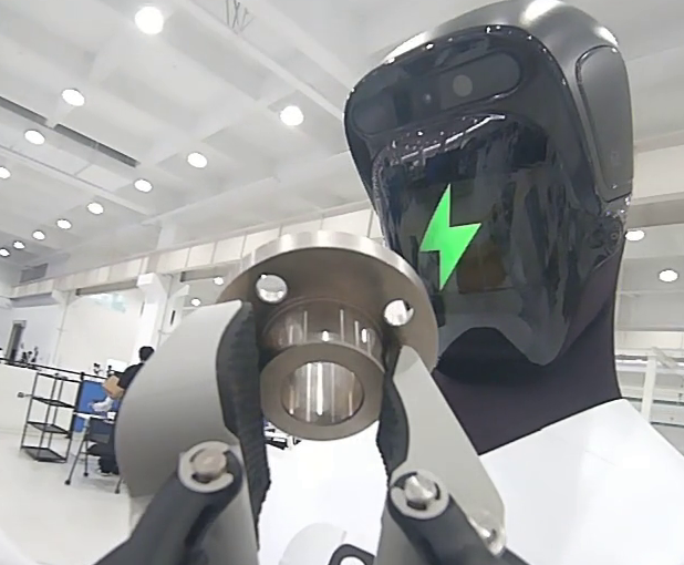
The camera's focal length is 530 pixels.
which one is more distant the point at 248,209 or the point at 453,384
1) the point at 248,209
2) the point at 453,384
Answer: 1) the point at 248,209
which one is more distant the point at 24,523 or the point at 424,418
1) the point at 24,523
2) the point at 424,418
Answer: 1) the point at 24,523
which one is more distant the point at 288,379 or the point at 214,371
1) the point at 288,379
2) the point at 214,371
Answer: 1) the point at 288,379
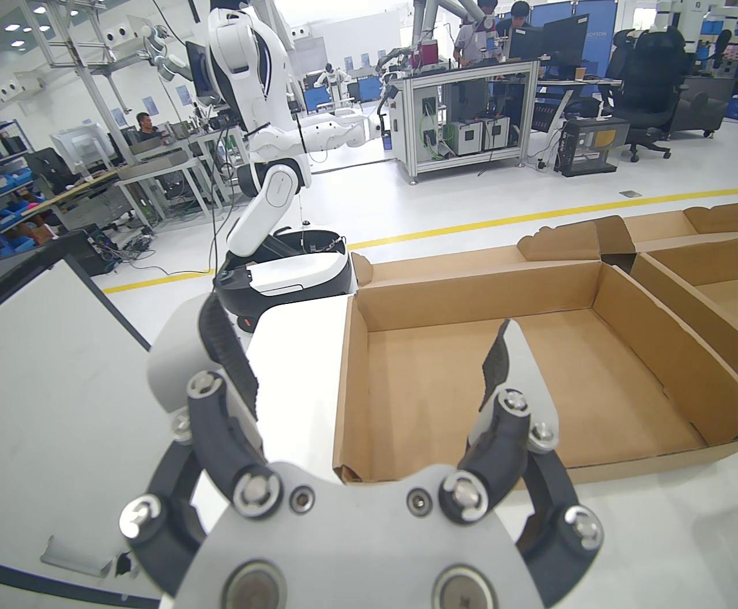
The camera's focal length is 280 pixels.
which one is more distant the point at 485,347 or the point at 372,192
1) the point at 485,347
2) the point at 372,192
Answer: 2) the point at 372,192
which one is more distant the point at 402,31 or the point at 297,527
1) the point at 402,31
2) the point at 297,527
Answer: 1) the point at 402,31
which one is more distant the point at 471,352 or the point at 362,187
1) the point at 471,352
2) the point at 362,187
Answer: 2) the point at 362,187
